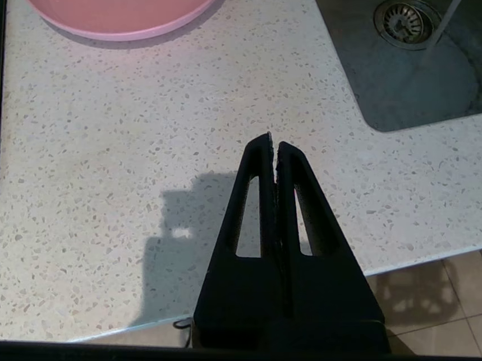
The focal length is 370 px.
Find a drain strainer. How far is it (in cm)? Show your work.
Position in the image: (407, 19)
Edge pixels: (379, 6), (430, 36)
Span in pixels = sqrt((430 - 379)**2 + (36 - 6)**2) = 59 px
Physical span ~ 10.5 cm
Distance from the camera = focal length * physical span / span in pixels = 370 * 10.5 / 59 = 65.8 cm
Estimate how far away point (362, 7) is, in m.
0.657
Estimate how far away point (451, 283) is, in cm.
102.0
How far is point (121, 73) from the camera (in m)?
0.309
